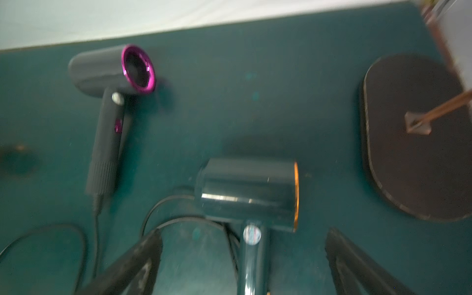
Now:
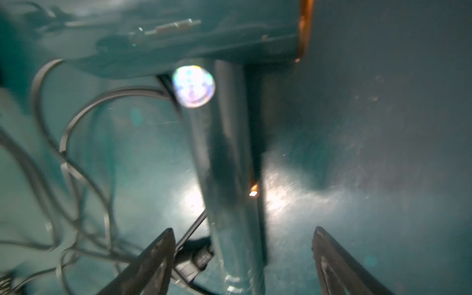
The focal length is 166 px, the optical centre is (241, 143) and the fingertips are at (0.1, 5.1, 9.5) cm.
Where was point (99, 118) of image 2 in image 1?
[171, 229]
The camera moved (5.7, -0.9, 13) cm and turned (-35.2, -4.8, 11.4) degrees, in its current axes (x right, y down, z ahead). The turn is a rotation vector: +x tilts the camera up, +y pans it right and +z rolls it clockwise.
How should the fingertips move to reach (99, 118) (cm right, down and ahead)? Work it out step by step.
Match in image 1: (171, 229)
Lens distortion: small
Without the rotation = (171, 229) rotated by (35.2, 4.8, -11.4) degrees = (200, 129)
Parallax in x = 200 - 99 = 101 px
Pixels from centre = 200 - 241 = -41 px
Depth = (focal length × move right - pixels from centre × move ahead) / parallax = (166 × 5.7 - (-41) × 13) / 101 = (946.2 - (-533)) / 101 = 1479.2 / 101 = 14.6 cm
Right of the camera = (x - centre x) × depth / focal length = (99 - 241) × 14.6 / 166 = -12.5 cm
Down from the camera = (y - centre y) × depth / focal length = (118 - 143) × 14.6 / 166 = -2.2 cm
Offset = (right, down, depth) - fingertips = (-12.5, -2.2, 14.6) - (0.1, 5.1, 9.5) = (-12.6, -7.3, 5.1) cm
If I closed now, would that point be between the fingertips? no
